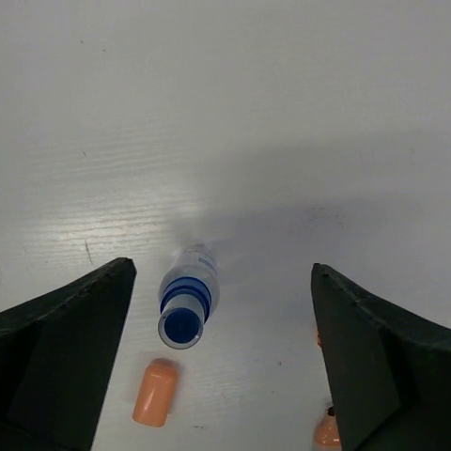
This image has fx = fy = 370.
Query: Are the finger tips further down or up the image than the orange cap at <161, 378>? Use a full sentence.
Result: The finger tips are further up in the image.
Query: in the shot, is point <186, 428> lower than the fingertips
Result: Yes.
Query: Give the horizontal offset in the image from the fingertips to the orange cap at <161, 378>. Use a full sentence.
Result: Centering the tool tip on the orange cap at <161, 378> calls for a sideways translation of 4.5 cm left.
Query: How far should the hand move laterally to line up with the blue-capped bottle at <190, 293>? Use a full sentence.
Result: The left/right displacement of the blue-capped bottle at <190, 293> relative to the tool tip is 1.3 cm left.
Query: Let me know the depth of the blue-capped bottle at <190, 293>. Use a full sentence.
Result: In camera coordinates, the blue-capped bottle at <190, 293> has a depth of 15.5 cm.
